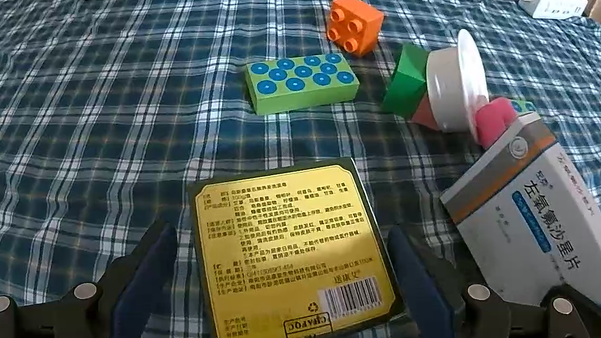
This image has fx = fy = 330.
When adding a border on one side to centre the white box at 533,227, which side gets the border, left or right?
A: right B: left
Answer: A
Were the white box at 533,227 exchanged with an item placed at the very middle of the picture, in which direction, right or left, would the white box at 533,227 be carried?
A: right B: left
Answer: B
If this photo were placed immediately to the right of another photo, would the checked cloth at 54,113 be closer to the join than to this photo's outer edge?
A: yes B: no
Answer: A
